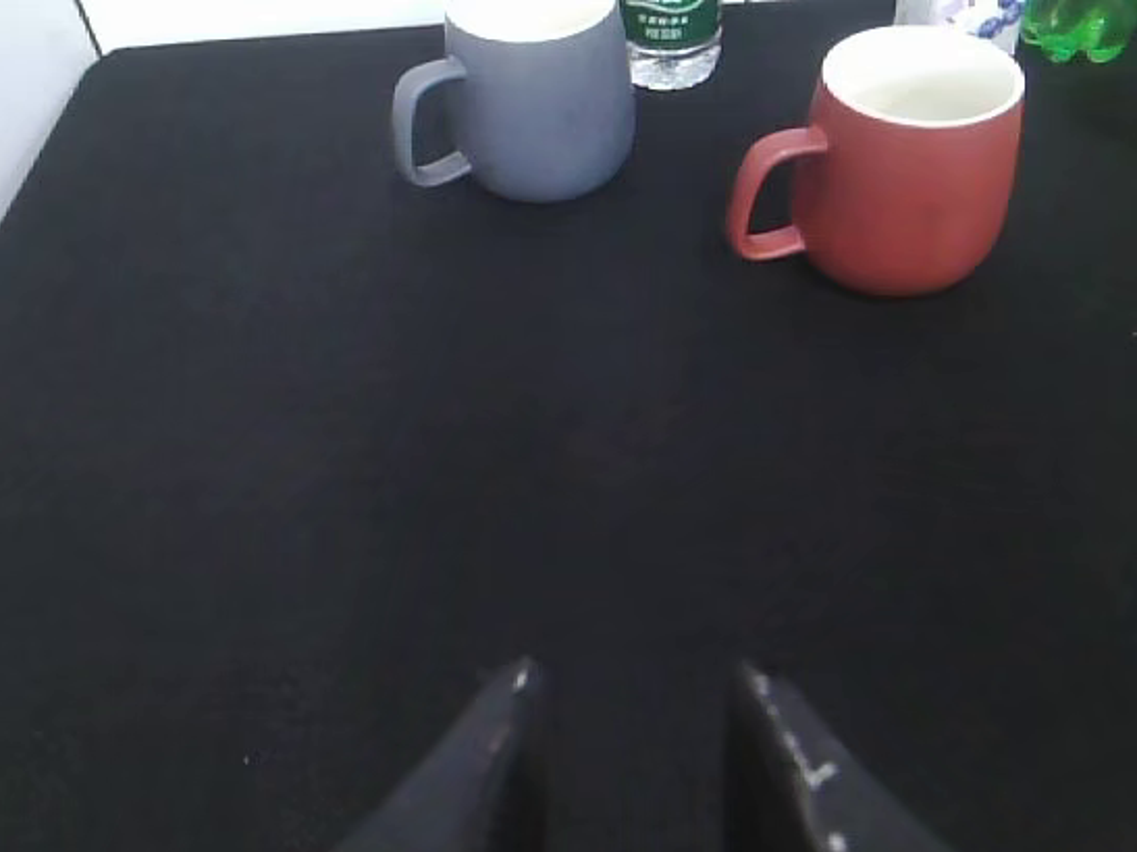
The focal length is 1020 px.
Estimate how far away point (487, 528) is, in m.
0.356
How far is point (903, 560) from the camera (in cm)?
34.0
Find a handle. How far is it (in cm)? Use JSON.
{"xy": [416, 82], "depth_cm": 44.3}
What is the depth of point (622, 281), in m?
0.445
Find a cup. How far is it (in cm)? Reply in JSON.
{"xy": [907, 146], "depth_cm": 38.0}
